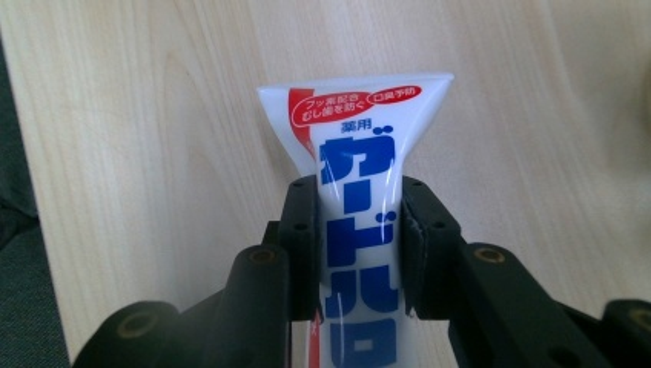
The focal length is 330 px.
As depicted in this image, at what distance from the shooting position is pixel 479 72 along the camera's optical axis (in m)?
0.141

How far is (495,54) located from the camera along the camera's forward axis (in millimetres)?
141

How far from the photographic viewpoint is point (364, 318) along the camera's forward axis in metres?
0.089

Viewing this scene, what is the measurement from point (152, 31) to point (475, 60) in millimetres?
141

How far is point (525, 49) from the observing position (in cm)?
14.0

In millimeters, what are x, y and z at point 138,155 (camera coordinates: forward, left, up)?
(143, 80, 12)

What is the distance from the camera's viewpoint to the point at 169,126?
5.64 inches

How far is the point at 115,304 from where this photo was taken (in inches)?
5.54

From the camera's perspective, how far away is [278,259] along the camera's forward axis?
0.228 ft

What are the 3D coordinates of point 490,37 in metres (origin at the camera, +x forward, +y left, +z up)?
(0.141, -0.070, 0.062)

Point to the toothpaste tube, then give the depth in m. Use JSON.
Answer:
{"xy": [353, 154], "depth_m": 0.087}

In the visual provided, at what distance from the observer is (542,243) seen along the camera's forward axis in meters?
0.138

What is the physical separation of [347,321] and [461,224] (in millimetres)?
73

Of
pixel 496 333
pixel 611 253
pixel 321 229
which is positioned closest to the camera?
pixel 496 333

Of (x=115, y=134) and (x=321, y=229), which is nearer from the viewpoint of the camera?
(x=321, y=229)

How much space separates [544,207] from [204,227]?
0.142m

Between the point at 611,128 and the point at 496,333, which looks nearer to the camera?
the point at 496,333

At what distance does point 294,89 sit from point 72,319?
13.9 centimetres
